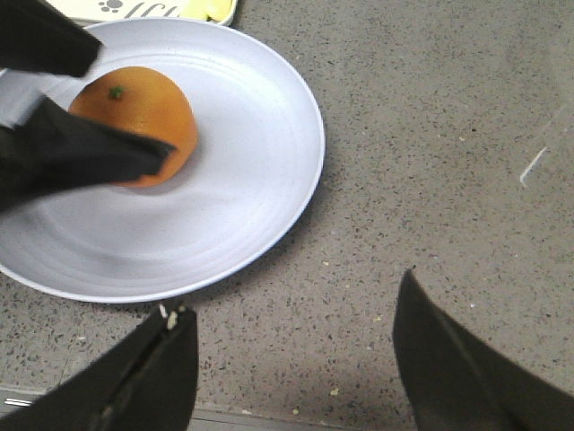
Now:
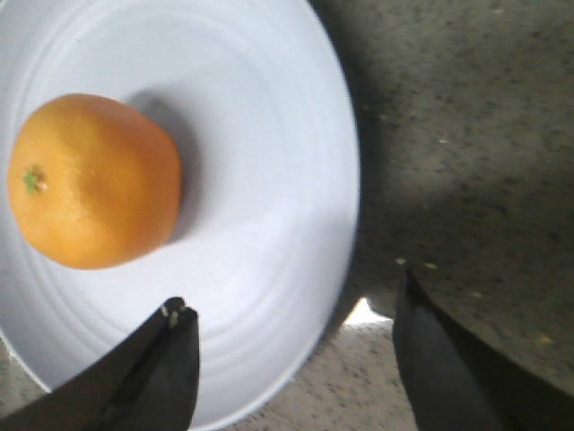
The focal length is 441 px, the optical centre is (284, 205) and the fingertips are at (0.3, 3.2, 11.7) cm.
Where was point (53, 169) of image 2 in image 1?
[138, 92]
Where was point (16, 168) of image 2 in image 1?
[109, 82]
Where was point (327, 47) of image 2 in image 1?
[320, 124]
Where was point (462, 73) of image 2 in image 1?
[372, 179]
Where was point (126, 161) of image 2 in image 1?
[183, 116]
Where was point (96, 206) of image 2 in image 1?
[154, 123]
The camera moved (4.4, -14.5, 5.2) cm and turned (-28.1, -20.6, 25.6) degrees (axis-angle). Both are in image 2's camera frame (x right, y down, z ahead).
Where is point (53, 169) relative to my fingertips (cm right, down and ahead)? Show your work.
Same point in image 1: (138, 92)
Lens distortion: small
Corrected for the turn = (138, 92) rotated by (28.1, 20.6, -25.6) degrees = (192, -107)
Parallax in y = -107 − 169 = -276 px
Pixels from centre = -107 − 205 = -312 px
Depth = (focal length × move down − pixels from centre × move ahead) / parallax = (441 × (-14.5) − (-312) × 5.2) / (-276) = (-6394.5 − (-1622.4)) / (-276) = -4772.1 / (-276) = 17.3 cm
Right of the camera = (x − centre x) × depth / focal length = (53 − 284) × 17.3 / 441 = -9.1 cm
Down from the camera = (y − centre y) × depth / focal length = (169 − 205) × 17.3 / 441 = -1.4 cm
Offset = (right, down, depth) − fingertips = (-9.1, -1.4, 17.3) − (0.3, 3.2, 11.7) = (-9.4, -4.6, 5.6) cm
Between the fingers? no
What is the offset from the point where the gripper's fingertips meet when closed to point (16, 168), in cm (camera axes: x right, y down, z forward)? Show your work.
Same point in image 1: (109, 82)
Lens distortion: small
Corrected for the turn = (109, 82) rotated by (28.1, 20.6, -25.6) degrees = (161, -99)
Parallax in y = -99 − 168 = -267 px
Pixels from centre = -99 − 205 = -304 px
Depth = (focal length × move down − pixels from centre × move ahead) / parallax = (441 × (-14.5) − (-304) × 5.2) / (-267) = (-6394.5 − (-1580.8)) / (-267) = -4813.7 / (-267) = 18.0 cm
Right of the camera = (x − centre x) × depth / focal length = (16 − 284) × 18.0 / 441 = -10.9 cm
Down from the camera = (y − centre y) × depth / focal length = (168 − 205) × 18.0 / 441 = -1.5 cm
Offset = (right, down, depth) − fingertips = (-10.9, -1.5, 18.0) − (0.3, 3.2, 11.7) = (-11.2, -4.7, 6.3) cm
Between the fingers? no
